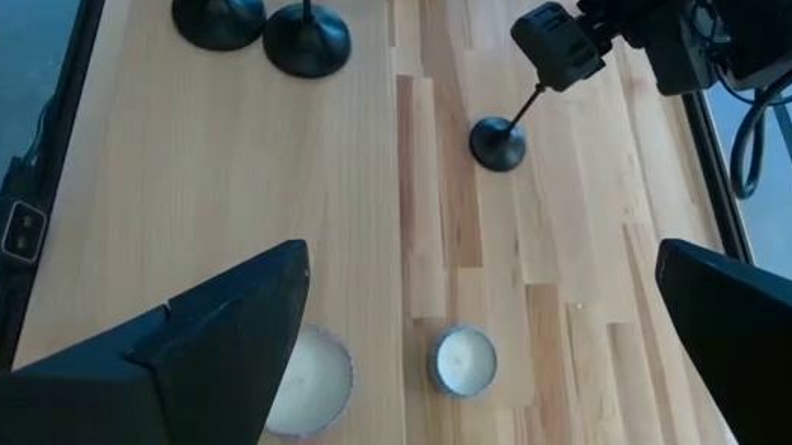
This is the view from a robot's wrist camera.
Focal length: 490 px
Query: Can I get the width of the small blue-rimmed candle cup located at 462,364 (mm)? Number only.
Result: 63
